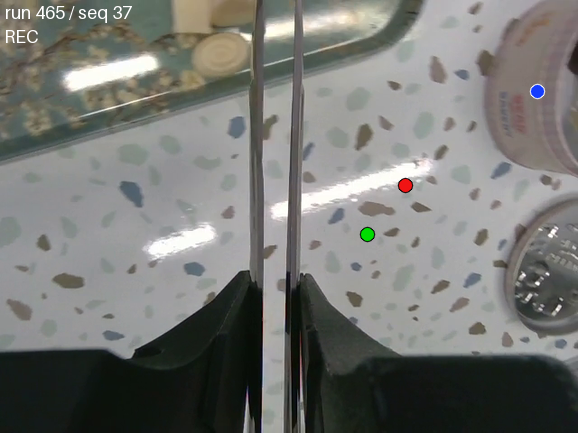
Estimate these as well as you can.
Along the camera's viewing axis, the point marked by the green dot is 29 centimeters out.
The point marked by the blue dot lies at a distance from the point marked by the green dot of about 15 centimeters.
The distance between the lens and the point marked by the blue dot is 23 centimeters.
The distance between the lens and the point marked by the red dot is 29 centimeters.
